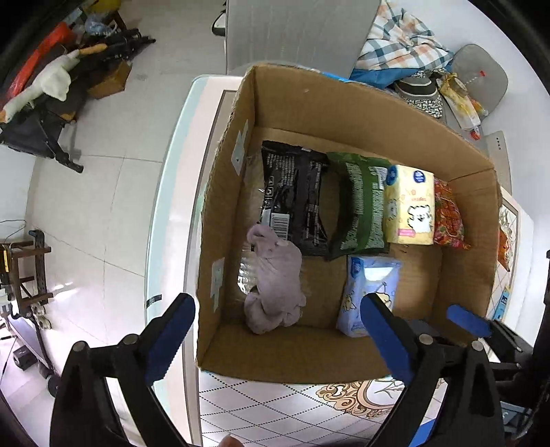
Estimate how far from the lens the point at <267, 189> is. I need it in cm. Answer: around 20.6cm
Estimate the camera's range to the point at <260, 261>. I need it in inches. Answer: around 7.3in
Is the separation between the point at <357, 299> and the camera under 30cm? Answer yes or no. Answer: yes
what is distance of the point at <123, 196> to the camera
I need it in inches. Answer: around 34.3in
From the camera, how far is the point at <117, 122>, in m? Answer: around 0.849m
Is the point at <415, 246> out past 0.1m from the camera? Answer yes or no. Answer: yes
